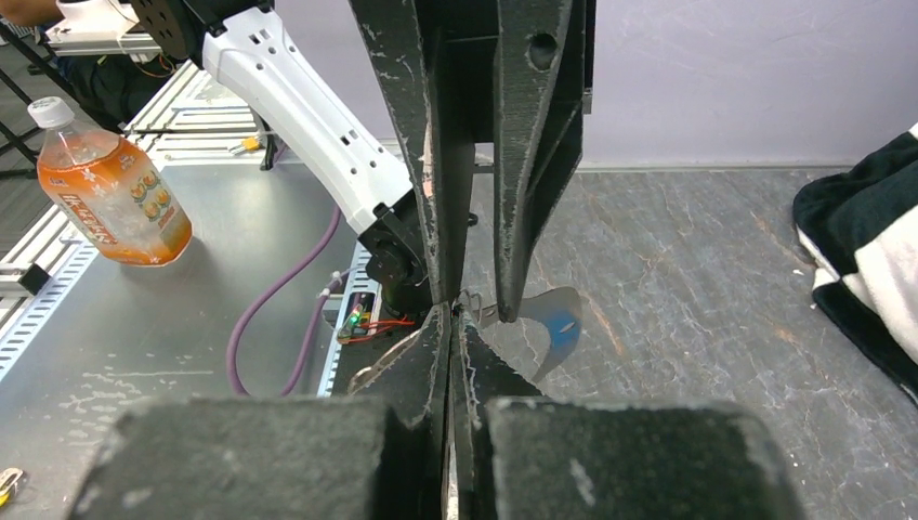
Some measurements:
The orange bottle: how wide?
102 millimeters.

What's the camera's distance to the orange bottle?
468 millimeters.

